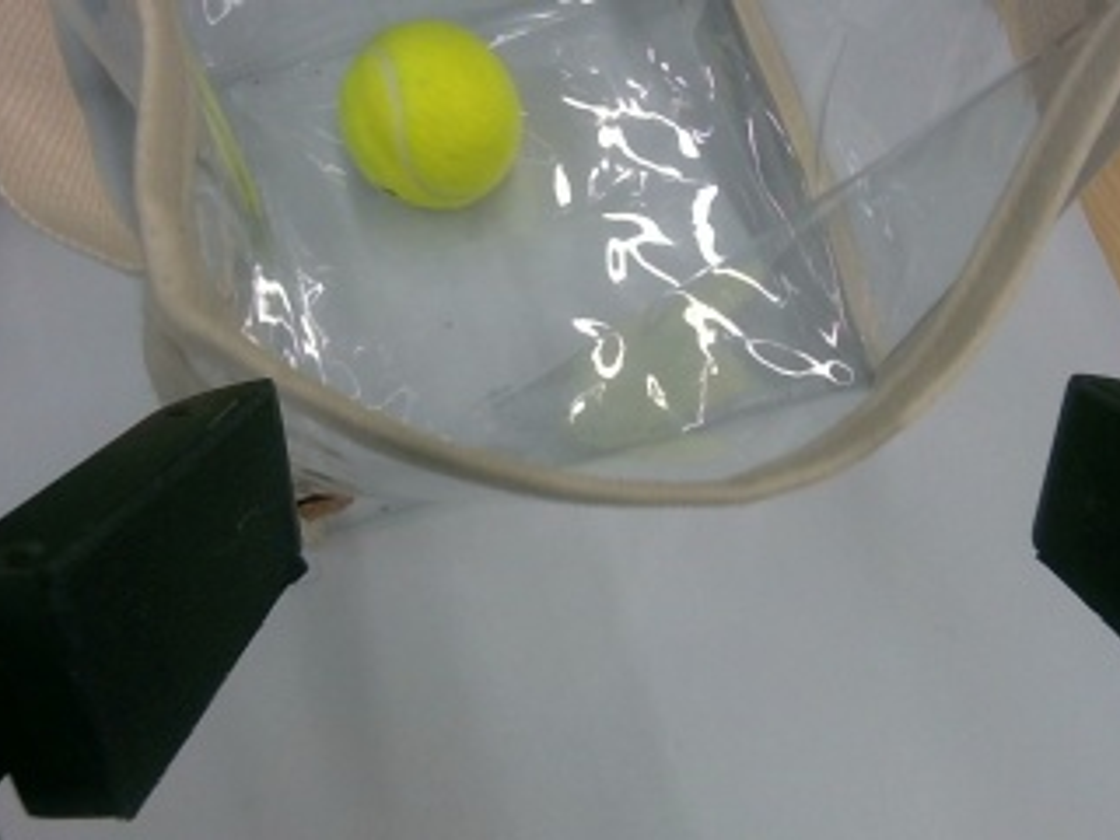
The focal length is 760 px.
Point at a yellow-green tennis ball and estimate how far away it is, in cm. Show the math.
Position in the image: (428, 96)
Opposite edges: (341, 115), (519, 115)
Size in the image = 519 - 341 = 178 px
True size: about 6.5 cm
Depth = focal length * true size / size in the image = 760 * 6.5 / 178 = 27.8 cm
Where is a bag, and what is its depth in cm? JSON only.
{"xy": [656, 334], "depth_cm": 31.9}
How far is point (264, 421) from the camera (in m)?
0.083
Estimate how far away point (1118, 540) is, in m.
0.081
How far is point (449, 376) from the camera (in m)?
0.312
